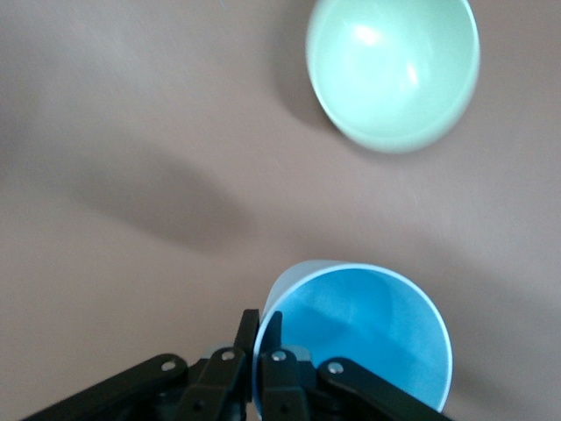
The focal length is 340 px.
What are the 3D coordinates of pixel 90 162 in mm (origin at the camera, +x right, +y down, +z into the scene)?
(-172, -46, 302)

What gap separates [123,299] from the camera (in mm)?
331

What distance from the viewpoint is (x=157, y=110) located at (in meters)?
0.299

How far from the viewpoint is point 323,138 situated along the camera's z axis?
12.54 inches

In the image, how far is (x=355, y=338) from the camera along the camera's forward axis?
7.47 inches

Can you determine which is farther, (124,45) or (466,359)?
(466,359)

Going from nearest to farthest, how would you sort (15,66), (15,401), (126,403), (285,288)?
(126,403) < (285,288) < (15,66) < (15,401)

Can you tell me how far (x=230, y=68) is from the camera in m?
0.297

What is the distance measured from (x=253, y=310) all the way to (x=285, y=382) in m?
0.064

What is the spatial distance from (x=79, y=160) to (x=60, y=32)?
105mm

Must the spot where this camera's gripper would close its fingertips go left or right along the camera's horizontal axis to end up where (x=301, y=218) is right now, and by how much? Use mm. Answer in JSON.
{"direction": "right", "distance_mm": 29}

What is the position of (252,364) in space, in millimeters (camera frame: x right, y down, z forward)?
(-12, 57, 127)

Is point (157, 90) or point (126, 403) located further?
point (157, 90)

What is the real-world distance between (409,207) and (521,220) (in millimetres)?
127

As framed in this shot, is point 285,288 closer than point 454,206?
Yes

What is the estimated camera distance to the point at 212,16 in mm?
287

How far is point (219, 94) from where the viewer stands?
301 millimetres

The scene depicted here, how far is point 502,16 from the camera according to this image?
31.3 centimetres

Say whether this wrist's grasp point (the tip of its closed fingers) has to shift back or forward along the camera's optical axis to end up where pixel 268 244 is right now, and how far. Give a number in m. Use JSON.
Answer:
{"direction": "forward", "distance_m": 0.171}

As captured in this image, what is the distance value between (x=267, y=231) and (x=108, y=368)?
217 mm

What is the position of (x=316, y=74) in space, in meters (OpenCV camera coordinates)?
(0.026, -0.109, 0.264)

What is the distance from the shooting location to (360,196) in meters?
0.334

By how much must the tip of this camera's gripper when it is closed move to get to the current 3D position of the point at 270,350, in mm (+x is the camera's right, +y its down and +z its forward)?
(6, -12, -39)

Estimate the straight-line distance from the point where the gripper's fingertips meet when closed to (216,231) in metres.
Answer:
0.177

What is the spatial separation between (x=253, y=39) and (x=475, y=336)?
15.33 inches

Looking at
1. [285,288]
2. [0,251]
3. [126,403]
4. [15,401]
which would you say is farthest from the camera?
[15,401]

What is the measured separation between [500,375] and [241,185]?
375mm
